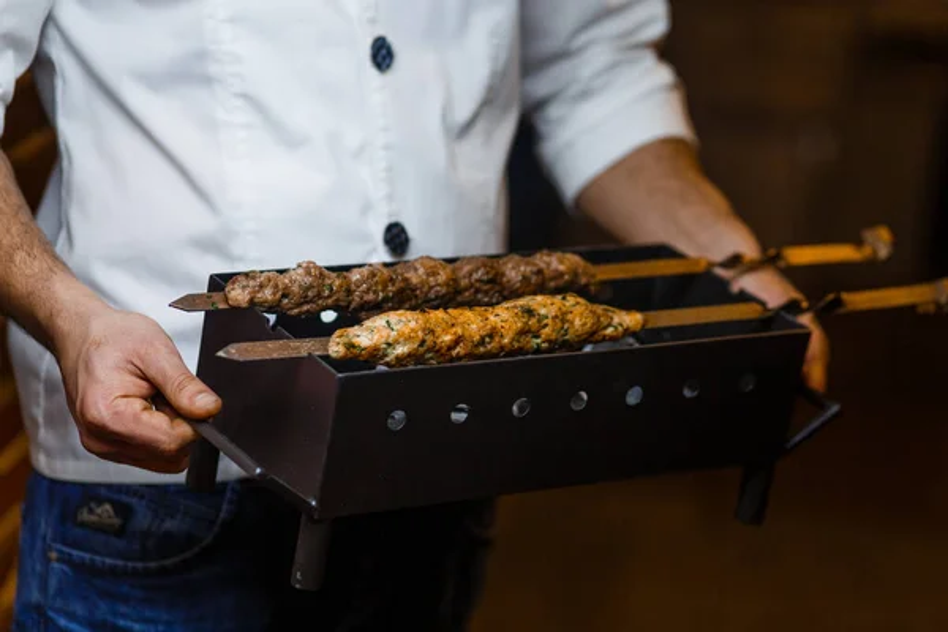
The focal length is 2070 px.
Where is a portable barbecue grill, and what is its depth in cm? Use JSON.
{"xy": [506, 408], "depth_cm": 134.5}
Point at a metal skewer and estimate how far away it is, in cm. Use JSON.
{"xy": [683, 264], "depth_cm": 158.7}
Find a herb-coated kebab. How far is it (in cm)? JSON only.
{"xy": [481, 332], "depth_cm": 140.4}
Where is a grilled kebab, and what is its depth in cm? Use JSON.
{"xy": [411, 283], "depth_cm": 147.3}
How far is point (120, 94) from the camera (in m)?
1.50
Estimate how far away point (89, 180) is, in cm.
152.6
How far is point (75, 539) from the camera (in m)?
1.54
